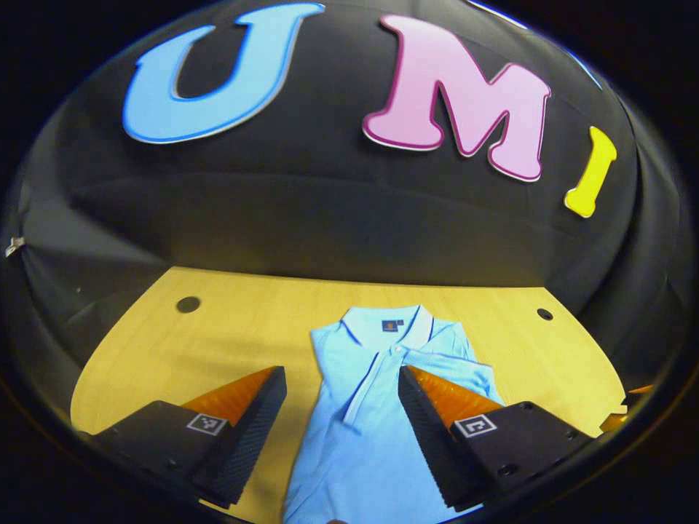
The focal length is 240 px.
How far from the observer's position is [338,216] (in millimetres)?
374

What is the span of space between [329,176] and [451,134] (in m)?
0.198

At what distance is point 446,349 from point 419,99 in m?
0.424

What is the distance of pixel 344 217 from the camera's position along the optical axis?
37.4 centimetres

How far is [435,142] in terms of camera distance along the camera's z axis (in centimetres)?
27.9

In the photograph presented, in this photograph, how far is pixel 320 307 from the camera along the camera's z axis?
1.391 ft

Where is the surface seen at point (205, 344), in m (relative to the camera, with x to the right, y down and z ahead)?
(-0.228, 0.148, 0.297)

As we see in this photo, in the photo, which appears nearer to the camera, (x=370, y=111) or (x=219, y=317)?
(x=370, y=111)

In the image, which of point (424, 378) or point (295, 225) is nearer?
point (424, 378)

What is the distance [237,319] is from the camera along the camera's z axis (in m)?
0.362

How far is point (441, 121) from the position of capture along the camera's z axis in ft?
0.842

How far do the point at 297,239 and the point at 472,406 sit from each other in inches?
15.07

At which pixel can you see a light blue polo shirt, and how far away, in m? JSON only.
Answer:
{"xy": [361, 429], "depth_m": 0.208}

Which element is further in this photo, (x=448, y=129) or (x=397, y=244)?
(x=397, y=244)

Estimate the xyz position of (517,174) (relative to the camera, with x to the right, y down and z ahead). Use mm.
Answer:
(298, -178, 306)

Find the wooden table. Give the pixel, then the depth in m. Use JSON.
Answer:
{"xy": [229, 327], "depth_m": 0.343}

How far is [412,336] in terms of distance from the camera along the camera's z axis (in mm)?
357

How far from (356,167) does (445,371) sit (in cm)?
36.3

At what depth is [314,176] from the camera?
319mm

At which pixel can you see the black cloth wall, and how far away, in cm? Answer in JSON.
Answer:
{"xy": [346, 219], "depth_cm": 37.8}
